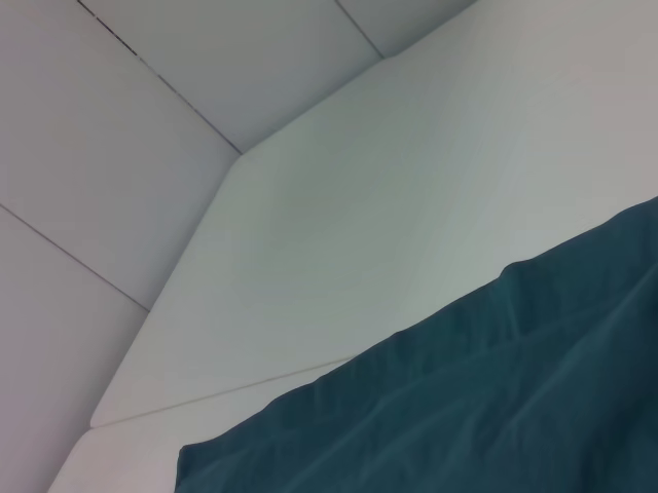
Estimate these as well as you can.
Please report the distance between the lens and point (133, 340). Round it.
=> Maybe 102 centimeters.
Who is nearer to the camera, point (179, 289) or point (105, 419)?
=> Point (105, 419), I think.
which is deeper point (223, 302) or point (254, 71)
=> Point (254, 71) is further.
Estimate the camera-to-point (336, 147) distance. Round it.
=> It's 90 centimeters away.
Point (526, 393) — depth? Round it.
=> I'd estimate 38 centimeters.
